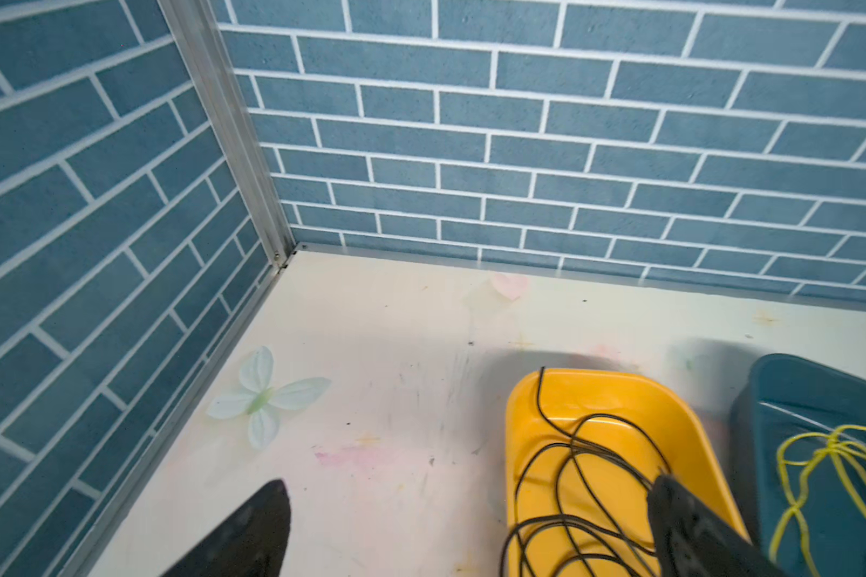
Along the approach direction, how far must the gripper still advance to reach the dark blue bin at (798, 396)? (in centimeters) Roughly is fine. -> About 22 centimeters.
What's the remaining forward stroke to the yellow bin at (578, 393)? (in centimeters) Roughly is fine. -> About 21 centimeters.
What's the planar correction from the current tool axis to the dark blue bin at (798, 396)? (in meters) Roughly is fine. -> 0.35 meters to the right / 0.18 meters down.
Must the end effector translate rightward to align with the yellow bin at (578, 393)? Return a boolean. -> True
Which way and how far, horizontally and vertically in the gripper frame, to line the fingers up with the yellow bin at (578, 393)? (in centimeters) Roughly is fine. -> 11 centimeters to the right / 16 centimeters down.
